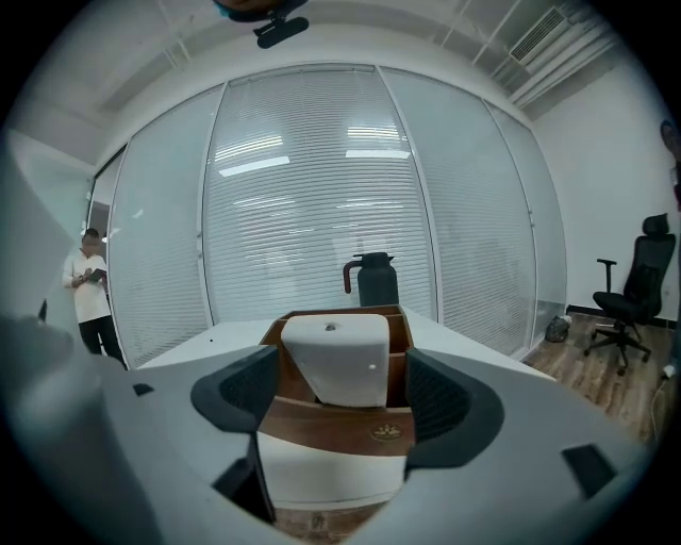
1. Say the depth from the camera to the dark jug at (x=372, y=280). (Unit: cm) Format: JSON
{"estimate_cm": 51.0}
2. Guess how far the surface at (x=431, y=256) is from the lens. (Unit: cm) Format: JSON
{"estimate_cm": 70.1}
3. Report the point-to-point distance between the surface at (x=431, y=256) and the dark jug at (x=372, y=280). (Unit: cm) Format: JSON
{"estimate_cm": 39.0}
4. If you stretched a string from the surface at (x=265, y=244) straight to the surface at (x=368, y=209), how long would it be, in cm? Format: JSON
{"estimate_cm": 47.7}
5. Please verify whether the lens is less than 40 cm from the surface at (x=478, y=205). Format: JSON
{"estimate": false}
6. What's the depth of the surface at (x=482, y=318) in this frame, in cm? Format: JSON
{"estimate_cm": 72.5}
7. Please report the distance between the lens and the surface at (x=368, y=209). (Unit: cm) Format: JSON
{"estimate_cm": 68.0}
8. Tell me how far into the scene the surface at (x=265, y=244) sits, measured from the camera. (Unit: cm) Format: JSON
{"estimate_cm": 65.2}
